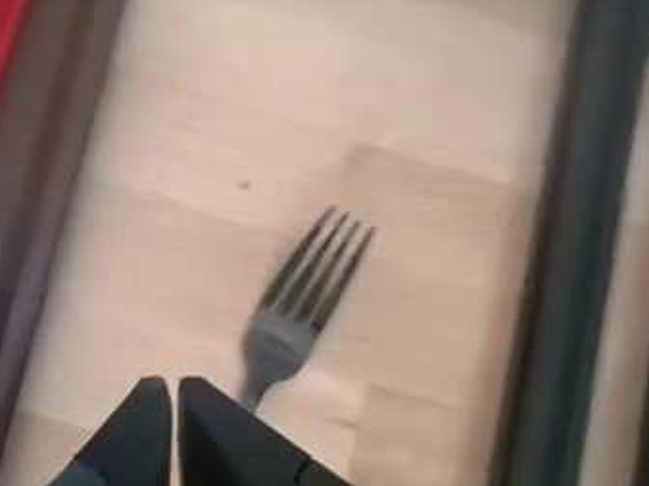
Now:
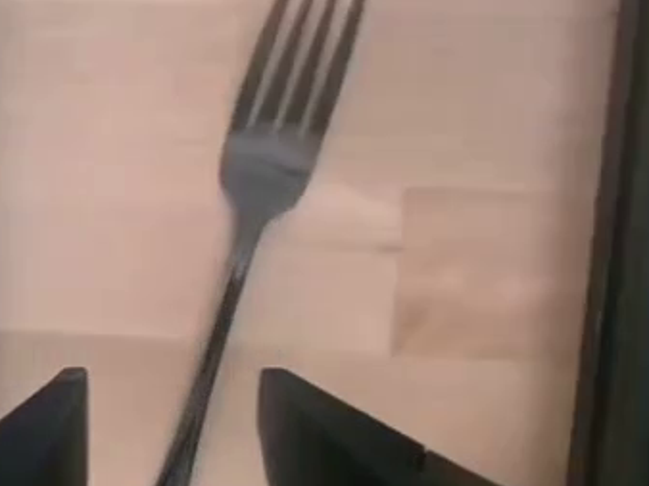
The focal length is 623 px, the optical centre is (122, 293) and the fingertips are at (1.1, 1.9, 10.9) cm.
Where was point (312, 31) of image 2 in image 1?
[325, 263]
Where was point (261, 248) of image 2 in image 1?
[264, 402]
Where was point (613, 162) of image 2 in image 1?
[510, 393]
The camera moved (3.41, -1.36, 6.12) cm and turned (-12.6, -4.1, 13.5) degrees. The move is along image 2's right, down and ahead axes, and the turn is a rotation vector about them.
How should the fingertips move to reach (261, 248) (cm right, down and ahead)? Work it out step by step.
Match in image 1: (264, 402)
Lens distortion: small
Without the rotation = (264, 402) rotated by (12.6, 4.1, -13.5) degrees = (316, 224)
Parallax in x = 316 - 261 = 55 px
Pixels from centre = 316 - 122 = 194 px
Depth = (focal length × move right - pixels from centre × move ahead) / parallax = (623 × 3.41 - 194 × 6.12) / 55 = (2124.43 - 1187.28) / 55 = 937.15 / 55 = 17.0 cm
Right of the camera = (x - centre x) × depth / focal length = (261 - 122) × 17.0 / 623 = 3.8 cm
Down from the camera = (y - centre y) × depth / focal length = (248 - 293) × 17.0 / 623 = -1.2 cm
Offset = (right, down, depth) - fingertips = (3.8, -1.2, 17.0) - (1.1, 1.9, 10.9) = (2.7, -3.1, 6.1) cm
Between the fingers? no
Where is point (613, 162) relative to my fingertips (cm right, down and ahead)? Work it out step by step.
Match in image 1: (510, 393)
Lens distortion: small
Without the rotation = (510, 393) rotated by (12.6, 4.1, -13.5) degrees = (574, 154)
Parallax in x = 574 - 613 = -39 px
Pixels from centre = 574 - 122 = 452 px
Depth = (focal length × move right - pixels from centre × move ahead) / parallax = (623 × 3.41 - 452 × 6.12) / (-39) = (2124.43 - 2766.24) / (-39) = -641.81 / (-39) = 16.5 cm
Right of the camera ≈ 13.1 cm
Down from the camera ≈ -3.6 cm
Offset = (right, down, depth) - fingertips = (13.1, -3.6, 16.5) - (1.1, 1.9, 10.9) = (12.0, -5.5, 5.6) cm
Between the fingers? no
